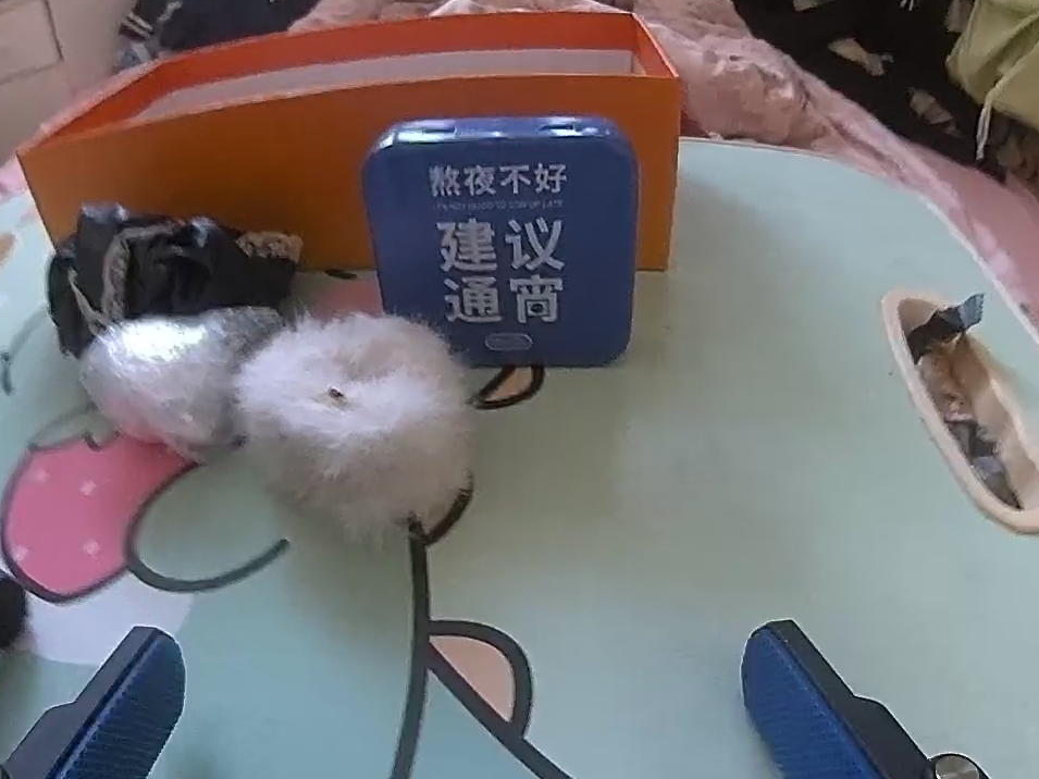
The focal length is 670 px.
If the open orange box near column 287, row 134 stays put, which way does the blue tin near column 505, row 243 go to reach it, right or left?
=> left
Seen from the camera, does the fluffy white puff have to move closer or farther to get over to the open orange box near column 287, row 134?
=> farther
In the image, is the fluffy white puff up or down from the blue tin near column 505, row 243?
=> down
